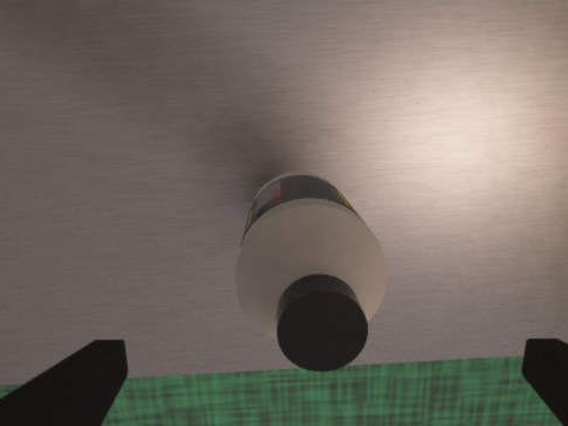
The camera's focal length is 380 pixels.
Quick one: depth of the bottle near (309, 271)? 0.136 metres.
Calculate the distance from the spot at (504, 70) to the bottle near (309, 271). 0.191 metres.
Guess how far the spot at (172, 176) is from the lens. 0.243 metres.
Give the depth of the spot at (504, 70) relative to the camera. 0.231 metres.
For this image, is the camera closer to the spot at (168, 42) or not, when compared with the spot at (439, 255)? Write 1 for yes and 0 for no. 1
Please report the distance between the lens and the spot at (17, 6). 0.216 metres.
What's the spatial distance between the spot at (444, 21) and the spot at (17, 6)? 0.249 metres.
